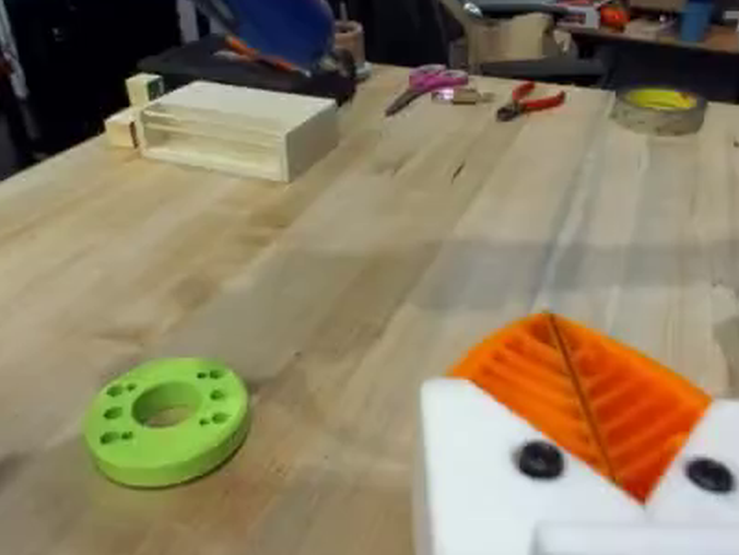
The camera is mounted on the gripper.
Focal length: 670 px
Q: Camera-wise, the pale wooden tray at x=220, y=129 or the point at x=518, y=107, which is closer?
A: pale wooden tray at x=220, y=129
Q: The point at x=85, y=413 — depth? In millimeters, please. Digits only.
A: 405
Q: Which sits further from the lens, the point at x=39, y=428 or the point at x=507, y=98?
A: point at x=507, y=98
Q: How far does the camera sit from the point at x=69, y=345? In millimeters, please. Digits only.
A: 460
